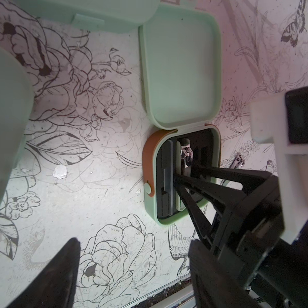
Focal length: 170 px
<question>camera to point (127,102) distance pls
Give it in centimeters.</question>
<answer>16.1 centimeters.</answer>
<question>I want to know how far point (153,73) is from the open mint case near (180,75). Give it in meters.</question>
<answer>0.036 meters.</answer>
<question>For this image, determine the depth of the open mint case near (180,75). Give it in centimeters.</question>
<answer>19.0 centimeters.</answer>
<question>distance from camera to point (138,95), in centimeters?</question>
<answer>16.7 centimeters.</answer>
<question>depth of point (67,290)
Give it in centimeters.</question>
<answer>7.7 centimeters.</answer>
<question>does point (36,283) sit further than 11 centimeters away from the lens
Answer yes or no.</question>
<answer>No.</answer>
